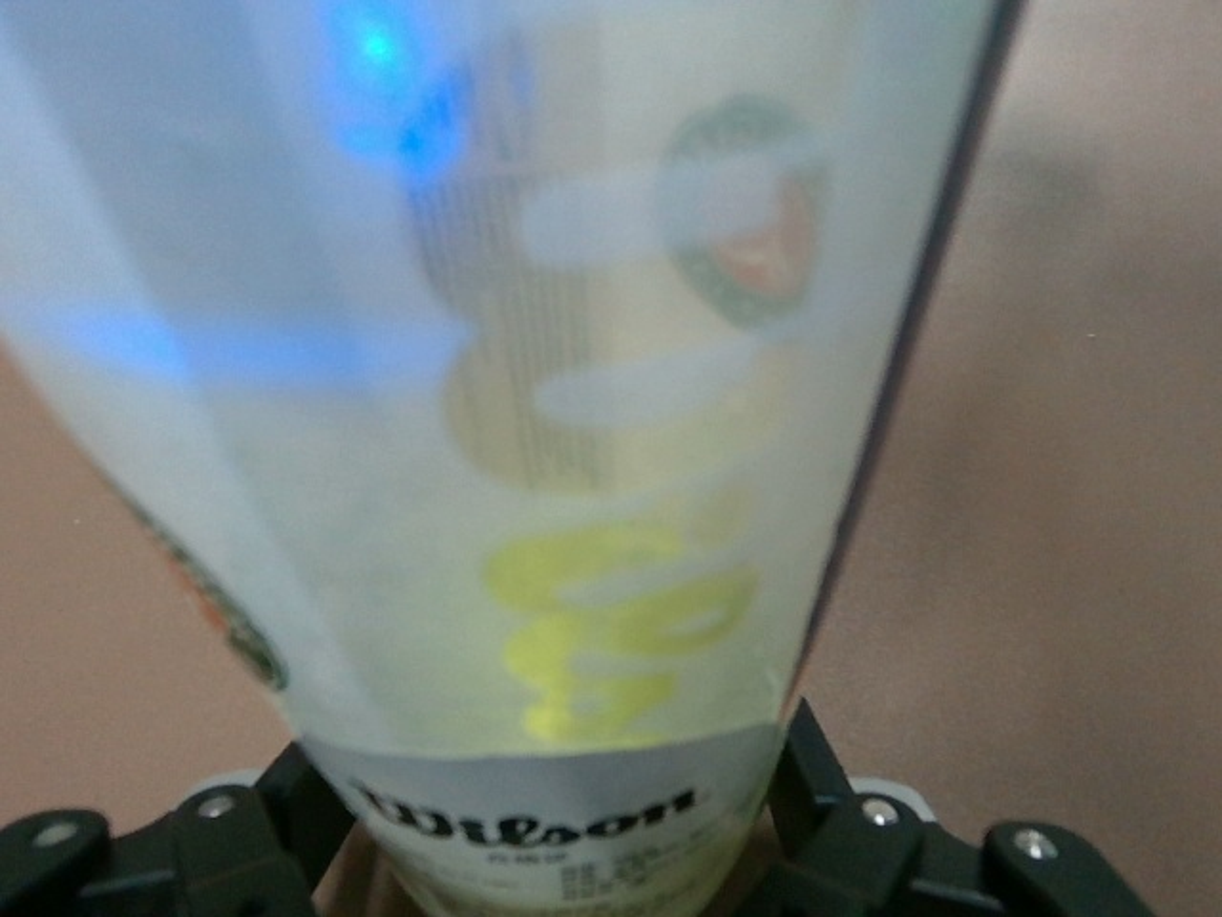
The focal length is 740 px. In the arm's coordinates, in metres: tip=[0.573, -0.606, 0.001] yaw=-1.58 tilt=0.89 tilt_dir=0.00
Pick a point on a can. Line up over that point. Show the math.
Can: at (554, 480)
Where the gripper would land: (571, 751)
Error right in the picture ≈ 0.007 m (measured in the arm's xy plane; from this camera angle, the point appears left of the landing spot)
Error up in the picture ≈ -0.032 m (measured in the arm's xy plane; from this camera angle, the point appears above the landing spot)
Picture right, in the arm's axes = (cos(yaw), sin(yaw)) = (cos(-1.58), sin(-1.58)) = (-0.009, -1.000)
Picture up, in the arm's axes = (-sin(yaw), cos(yaw)) = (1.000, -0.009)
Move = error right · picture right + error up · picture up = 0.007 · (-0.009, -1.000) + (-0.032) · (1.000, -0.009) = (-0.032, -0.007) m
Goal = tip + move = (0.573, -0.606) + (-0.032, -0.007) = (0.541, -0.613) m
Distance to move = √((-0.032)² + (-0.007)²) = 0.033 m
Already lined up (within 0.02 m)? 0.033 ≥ 0.02, so no
